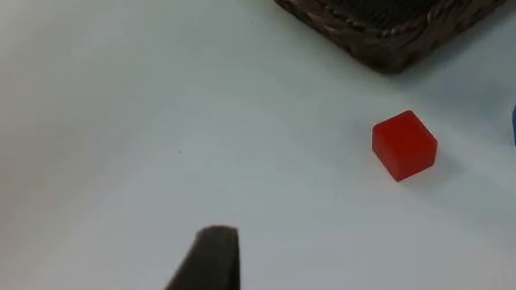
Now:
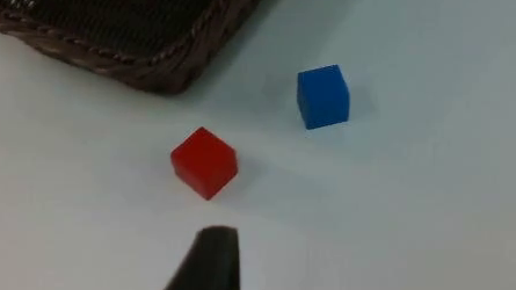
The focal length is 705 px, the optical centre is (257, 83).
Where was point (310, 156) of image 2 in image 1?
[512, 171]
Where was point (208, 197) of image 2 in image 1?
[398, 179]
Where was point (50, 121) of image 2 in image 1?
[267, 65]
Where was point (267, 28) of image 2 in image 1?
[498, 34]
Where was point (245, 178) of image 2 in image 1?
[439, 171]
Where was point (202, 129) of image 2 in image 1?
[410, 112]
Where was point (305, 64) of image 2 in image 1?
out of view
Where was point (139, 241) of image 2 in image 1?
[323, 198]
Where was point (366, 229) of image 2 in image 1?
out of view
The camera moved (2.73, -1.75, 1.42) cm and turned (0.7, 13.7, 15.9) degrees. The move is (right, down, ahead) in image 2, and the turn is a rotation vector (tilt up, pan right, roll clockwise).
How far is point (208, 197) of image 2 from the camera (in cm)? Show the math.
In image 1: (398, 179)
Lens distortion: small
Without the rotation = (398, 179) rotated by (-0.7, -13.7, -15.9) degrees = (251, 167)
Shift in x = 251 − 208 = 43 px
Pixels from centre = 251 − 257 = -6 px
Depth = (focal length × move right − pixels from centre × move ahead) / shift = (705 × 2.73 − (-6) × 1.42) / 43 = (1924.65 − (-8.52)) / 43 = 1933.17 / 43 = 45.0 cm
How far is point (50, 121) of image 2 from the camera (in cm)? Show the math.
In image 1: (267, 65)
Lens distortion: small
Without the rotation = (267, 65) rotated by (-0.7, -13.7, -15.9) degrees = (94, 95)
Shift in x = 94 − 50 = 44 px
Pixels from centre = 94 − 257 = -163 px
Depth = (focal length × move right − pixels from centre × move ahead) / shift = (705 × 2.73 − (-163) × 1.42) / 44 = (1924.65 − (-231.46)) / 44 = 2156.11 / 44 = 49.0 cm
